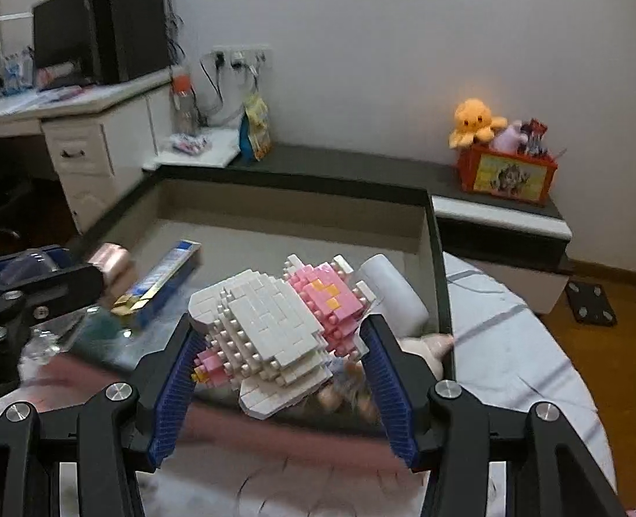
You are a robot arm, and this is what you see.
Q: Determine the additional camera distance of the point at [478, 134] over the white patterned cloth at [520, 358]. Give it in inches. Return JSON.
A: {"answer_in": 29.9}
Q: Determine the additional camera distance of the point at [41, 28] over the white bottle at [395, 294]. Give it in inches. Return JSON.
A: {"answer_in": 31.2}
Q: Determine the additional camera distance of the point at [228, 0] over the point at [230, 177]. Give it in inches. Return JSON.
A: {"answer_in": 27.2}
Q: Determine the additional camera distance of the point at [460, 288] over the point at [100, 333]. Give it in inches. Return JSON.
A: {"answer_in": 4.2}
